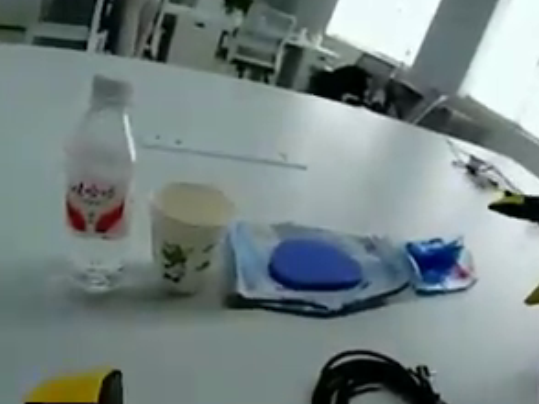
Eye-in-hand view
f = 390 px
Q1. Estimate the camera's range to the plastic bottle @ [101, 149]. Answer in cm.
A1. 22.8 centimetres.

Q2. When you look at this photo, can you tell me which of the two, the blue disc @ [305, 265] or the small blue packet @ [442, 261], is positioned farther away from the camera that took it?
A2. The small blue packet.

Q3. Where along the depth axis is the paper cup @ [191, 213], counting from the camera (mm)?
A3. 295 millimetres.

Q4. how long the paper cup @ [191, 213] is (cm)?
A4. 9.5 centimetres.

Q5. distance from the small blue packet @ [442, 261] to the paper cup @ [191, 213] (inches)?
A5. 14.0 inches.

